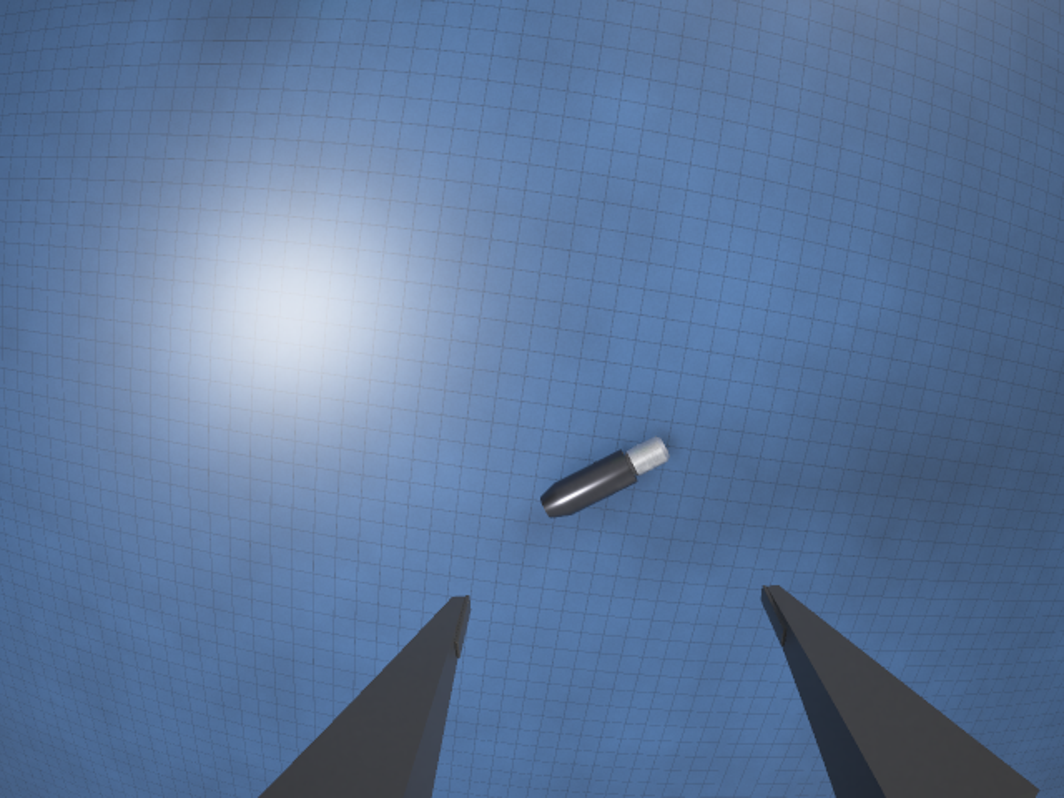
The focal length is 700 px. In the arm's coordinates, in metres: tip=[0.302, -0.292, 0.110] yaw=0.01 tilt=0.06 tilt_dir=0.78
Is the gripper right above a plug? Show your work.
Plug: at (602, 477)
Spot straight below the gripper: (596, 502)
Offset right in the picture ≈ 0.002 m
Offset up in the picture ≈ 0.009 m
Picture right, in the arm's axes = (cos(yaw), sin(yaw)) = (cos(0.01), sin(0.01)) = (1.000, 0.010)
Picture up, in the arm's axes = (-sin(yaw), cos(yaw)) = (-0.010, 1.000)
Move = offset right * picture right + offset up * picture up = 0.002 * (1.000, 0.010) + 0.009 * (-0.010, 1.000) = (0.002, 0.009) m
New position = tip + move = (0.302, -0.292) + (0.002, 0.009) = (0.304, -0.283) m
Distance to move = sqrt(0.002^2 + 0.009^2) = 0.009 m
Lined up (within 0.02 m)? 0.009 < 0.02, so yes
